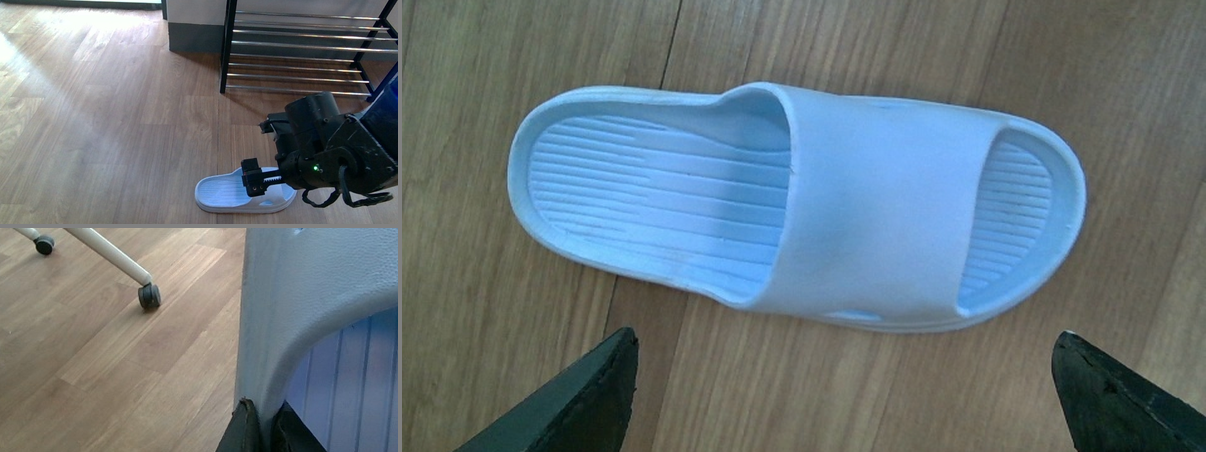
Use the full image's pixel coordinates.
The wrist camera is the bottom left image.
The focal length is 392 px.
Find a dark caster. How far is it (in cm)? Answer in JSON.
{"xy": [149, 294], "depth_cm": 91.7}
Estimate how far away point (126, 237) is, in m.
1.246
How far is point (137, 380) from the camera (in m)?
0.780
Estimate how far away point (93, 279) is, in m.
1.092
